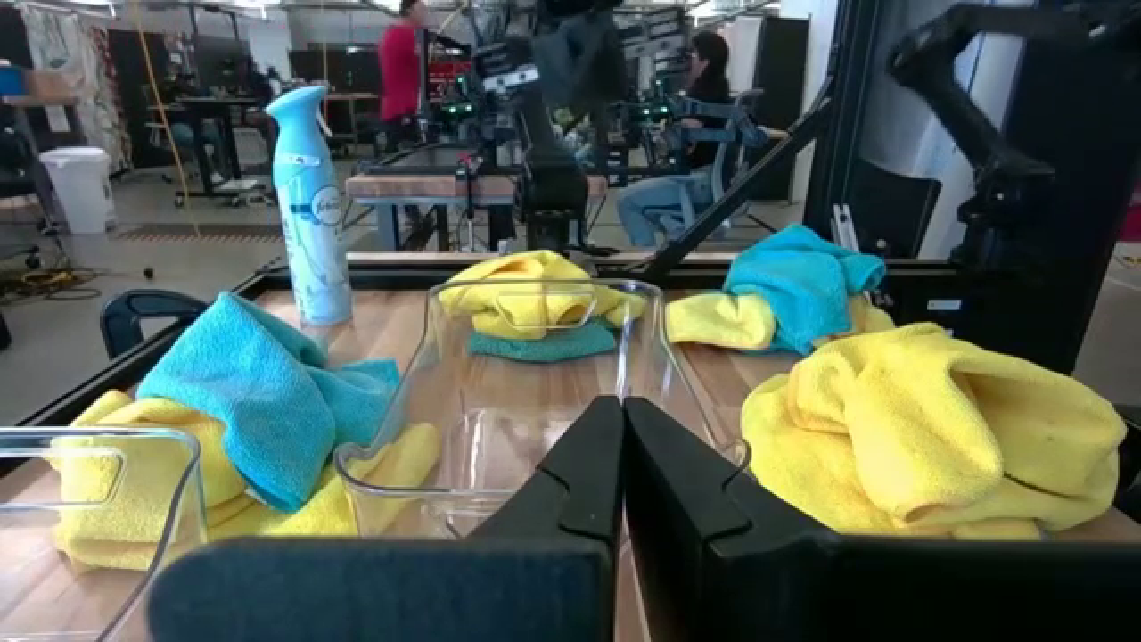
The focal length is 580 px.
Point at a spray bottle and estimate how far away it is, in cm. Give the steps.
Location: (307, 189)
Opposite edges: (293, 92), (325, 325)
Size in pixels = √((325 − 293)² + (325 − 92)²) = 235 px
Physical size ≈ 23.9 cm
Depth = focal length × physical size ÷ size in pixels = 580 × 23.9 ÷ 235 = 59.0 cm
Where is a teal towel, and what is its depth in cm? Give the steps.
Location: (567, 345)
Opposite edges: (471, 351), (613, 338)
Size in pixels = √((613 − 471)² + (351 − 338)²) = 143 px
Physical size ≈ 14.1 cm
Depth = focal length × physical size ÷ size in pixels = 580 × 14.1 ÷ 143 = 57.2 cm
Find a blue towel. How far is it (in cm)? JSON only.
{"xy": [239, 368], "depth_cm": 36.4}
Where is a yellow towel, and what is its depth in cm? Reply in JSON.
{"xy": [920, 436], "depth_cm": 29.4}
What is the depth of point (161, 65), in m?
4.480
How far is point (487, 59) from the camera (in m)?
0.491
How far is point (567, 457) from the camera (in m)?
0.078
